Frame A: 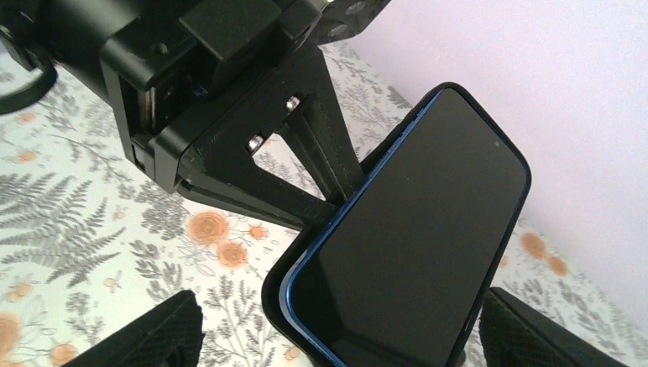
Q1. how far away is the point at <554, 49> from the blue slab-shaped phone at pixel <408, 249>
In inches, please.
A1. 15.6 in

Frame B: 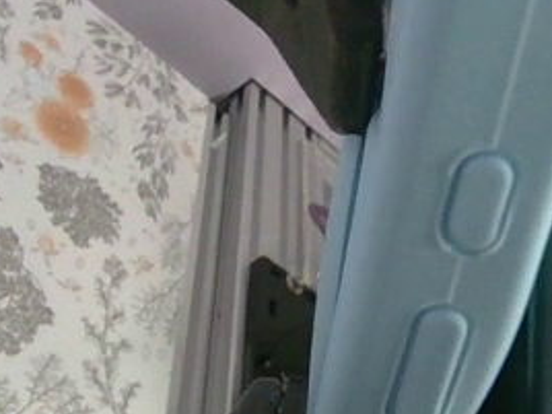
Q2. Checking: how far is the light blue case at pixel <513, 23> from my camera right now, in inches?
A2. 1.9 in

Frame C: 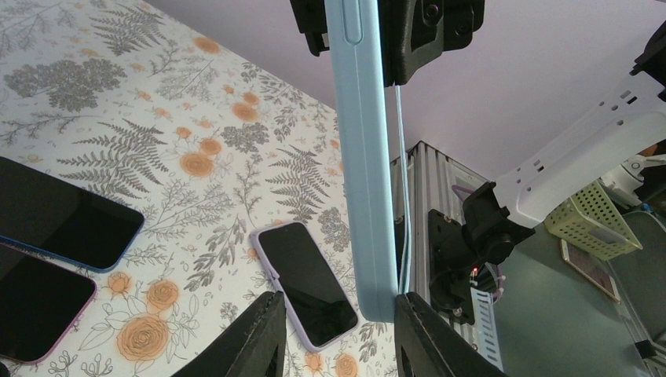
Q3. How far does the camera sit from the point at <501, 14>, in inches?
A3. 23.0 in

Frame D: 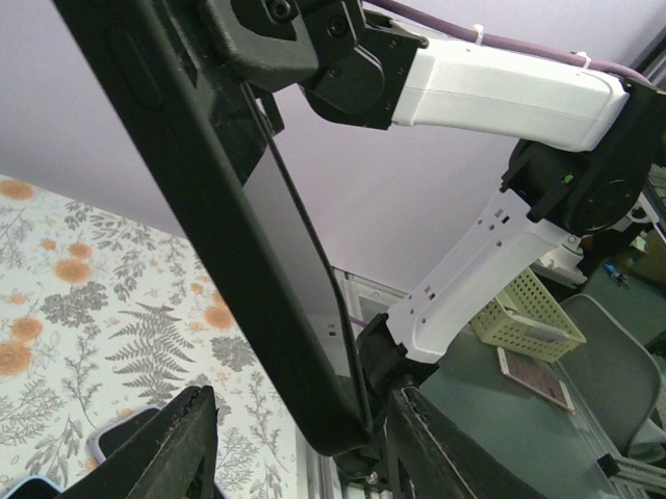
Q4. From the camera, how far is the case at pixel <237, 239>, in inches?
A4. 3.3 in

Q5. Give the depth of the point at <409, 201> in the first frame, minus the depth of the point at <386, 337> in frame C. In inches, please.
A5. -10.2 in

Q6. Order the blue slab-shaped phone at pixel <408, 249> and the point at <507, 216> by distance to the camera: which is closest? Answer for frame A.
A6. the blue slab-shaped phone at pixel <408, 249>

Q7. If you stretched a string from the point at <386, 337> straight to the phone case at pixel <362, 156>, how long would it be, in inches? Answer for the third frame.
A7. 15.0 in

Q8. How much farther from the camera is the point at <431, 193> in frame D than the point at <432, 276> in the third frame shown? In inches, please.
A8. 11.1 in

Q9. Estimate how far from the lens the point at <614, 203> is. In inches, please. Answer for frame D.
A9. 15.1 in

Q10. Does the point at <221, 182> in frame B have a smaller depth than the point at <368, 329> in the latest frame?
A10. no

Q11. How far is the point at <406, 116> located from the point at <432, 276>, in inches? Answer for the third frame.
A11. 14.5 in

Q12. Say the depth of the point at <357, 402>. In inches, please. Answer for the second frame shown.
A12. 2.6 in

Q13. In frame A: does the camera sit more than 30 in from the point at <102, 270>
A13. no

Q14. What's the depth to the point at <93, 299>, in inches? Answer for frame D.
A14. 20.6 in

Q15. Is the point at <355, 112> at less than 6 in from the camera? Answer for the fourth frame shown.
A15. no

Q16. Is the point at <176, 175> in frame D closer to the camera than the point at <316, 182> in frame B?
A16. yes

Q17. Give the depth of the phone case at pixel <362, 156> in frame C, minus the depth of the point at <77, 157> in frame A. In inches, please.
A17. -13.1 in

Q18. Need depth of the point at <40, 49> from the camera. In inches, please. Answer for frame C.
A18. 16.9 in

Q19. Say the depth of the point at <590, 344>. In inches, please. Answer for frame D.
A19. 39.5 in

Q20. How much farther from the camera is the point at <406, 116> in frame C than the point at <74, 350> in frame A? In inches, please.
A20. 16.6 in

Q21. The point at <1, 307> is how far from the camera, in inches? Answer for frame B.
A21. 18.3 in

